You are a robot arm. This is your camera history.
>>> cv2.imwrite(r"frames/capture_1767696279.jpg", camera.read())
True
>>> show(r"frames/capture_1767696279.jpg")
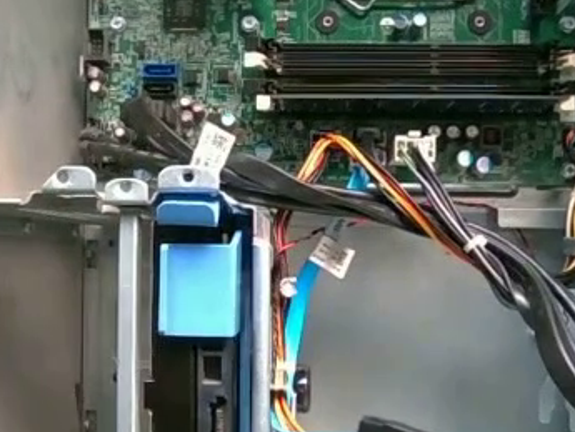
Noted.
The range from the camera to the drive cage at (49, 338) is twenty-nine centimetres.
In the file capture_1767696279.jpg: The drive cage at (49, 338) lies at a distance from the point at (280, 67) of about sixteen centimetres.
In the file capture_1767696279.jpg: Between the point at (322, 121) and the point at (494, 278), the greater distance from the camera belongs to the point at (322, 121).
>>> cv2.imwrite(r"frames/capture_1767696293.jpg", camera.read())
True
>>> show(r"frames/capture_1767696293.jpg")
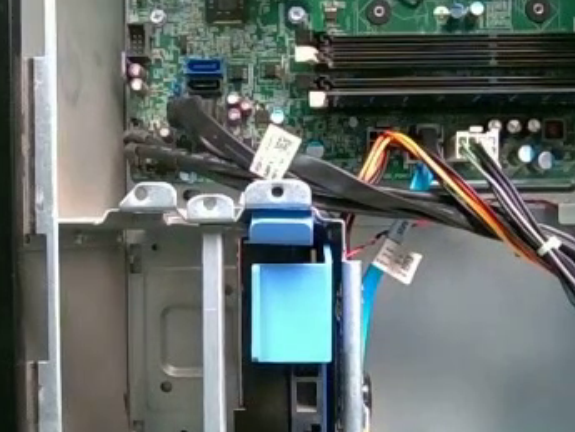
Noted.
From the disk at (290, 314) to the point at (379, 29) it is nineteen centimetres.
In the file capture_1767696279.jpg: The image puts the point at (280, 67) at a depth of thirty-two centimetres.
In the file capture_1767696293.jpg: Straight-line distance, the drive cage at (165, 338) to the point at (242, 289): sixteen centimetres.
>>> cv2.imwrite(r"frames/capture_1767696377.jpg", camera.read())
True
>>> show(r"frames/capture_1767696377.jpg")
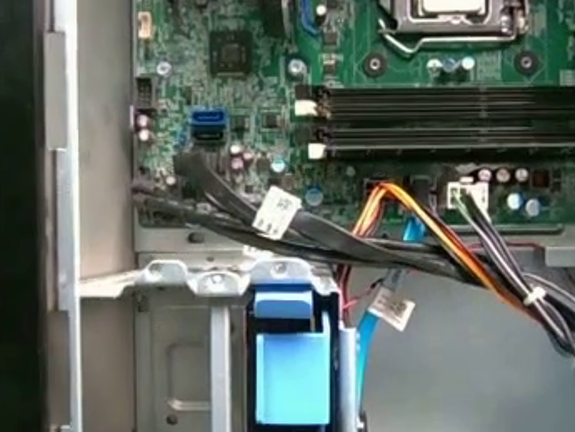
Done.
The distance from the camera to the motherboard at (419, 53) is thirty-three centimetres.
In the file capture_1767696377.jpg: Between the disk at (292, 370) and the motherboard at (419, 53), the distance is twenty centimetres.
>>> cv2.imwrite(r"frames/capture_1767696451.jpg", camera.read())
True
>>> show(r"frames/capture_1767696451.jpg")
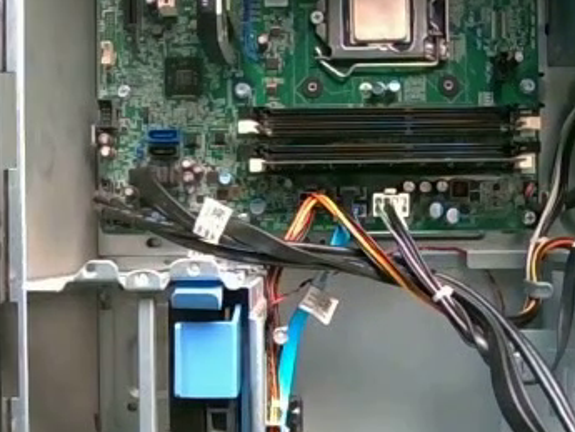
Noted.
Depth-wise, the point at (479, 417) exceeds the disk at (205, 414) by fifteen centimetres.
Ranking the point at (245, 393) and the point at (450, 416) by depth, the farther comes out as the point at (450, 416).
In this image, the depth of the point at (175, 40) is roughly thirty-seven centimetres.
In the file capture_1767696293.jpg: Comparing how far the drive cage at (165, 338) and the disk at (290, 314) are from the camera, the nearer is the disk.
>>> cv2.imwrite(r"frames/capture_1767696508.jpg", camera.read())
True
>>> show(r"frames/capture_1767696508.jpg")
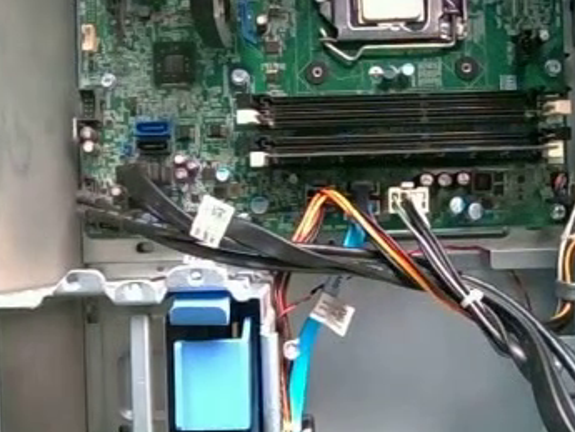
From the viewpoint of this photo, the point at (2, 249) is twenty-four centimetres away.
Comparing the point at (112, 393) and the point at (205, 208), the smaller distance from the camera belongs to the point at (205, 208).
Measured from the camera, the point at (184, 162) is thirty-two centimetres away.
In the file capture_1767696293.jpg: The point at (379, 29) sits thirty-one centimetres from the camera.
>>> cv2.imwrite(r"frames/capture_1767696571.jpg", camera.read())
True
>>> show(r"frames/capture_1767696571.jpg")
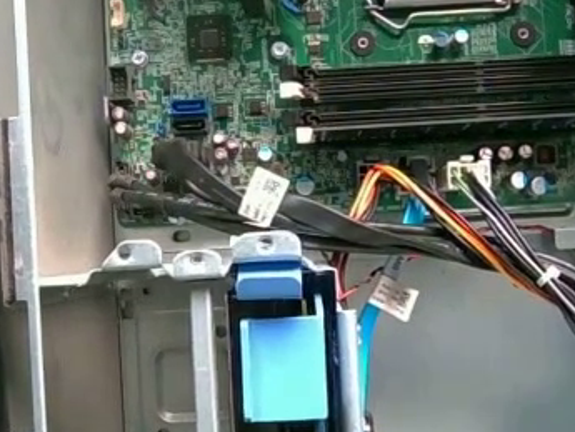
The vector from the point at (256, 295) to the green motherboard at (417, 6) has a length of twenty centimetres.
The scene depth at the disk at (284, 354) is seventeen centimetres.
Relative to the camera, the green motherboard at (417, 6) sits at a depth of thirty-one centimetres.
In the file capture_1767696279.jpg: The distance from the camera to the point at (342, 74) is thirty-two centimetres.
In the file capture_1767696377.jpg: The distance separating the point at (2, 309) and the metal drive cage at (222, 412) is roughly seven centimetres.
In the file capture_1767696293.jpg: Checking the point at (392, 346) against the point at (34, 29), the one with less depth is the point at (34, 29).
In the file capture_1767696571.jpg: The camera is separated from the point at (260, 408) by sixteen centimetres.
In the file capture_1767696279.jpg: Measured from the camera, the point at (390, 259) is thirty-four centimetres away.
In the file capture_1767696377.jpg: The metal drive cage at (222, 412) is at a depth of nineteen centimetres.
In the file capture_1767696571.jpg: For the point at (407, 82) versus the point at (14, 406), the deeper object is the point at (407, 82).
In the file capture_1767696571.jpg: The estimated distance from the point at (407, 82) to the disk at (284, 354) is eighteen centimetres.
